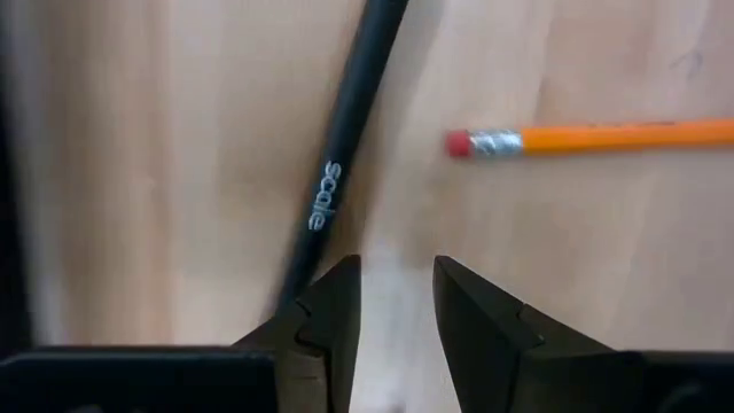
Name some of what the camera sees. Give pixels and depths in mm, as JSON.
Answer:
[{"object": "yellow pencil", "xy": [585, 137], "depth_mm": 108}, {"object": "black pen", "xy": [301, 270], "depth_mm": 113}]

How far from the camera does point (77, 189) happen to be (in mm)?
103

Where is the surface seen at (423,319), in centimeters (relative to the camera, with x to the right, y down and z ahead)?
(1.8, 3.6, 12.2)

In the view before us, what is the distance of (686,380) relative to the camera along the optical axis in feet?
0.119

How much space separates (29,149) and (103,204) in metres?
0.023

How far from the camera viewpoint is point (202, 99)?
0.100m

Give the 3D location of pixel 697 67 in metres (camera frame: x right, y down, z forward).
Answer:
(0.096, -0.042, 0.108)

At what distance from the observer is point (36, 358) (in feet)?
0.111

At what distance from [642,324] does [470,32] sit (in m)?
0.116

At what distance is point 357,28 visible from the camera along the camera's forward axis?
0.099 m

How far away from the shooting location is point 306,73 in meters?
0.100

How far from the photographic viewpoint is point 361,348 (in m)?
0.123

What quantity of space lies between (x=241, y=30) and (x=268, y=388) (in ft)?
0.302

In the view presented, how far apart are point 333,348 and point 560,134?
8.8cm

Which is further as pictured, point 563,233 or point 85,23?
point 563,233

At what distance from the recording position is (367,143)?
4.19 inches

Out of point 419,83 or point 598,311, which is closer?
point 419,83

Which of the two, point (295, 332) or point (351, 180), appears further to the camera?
point (351, 180)
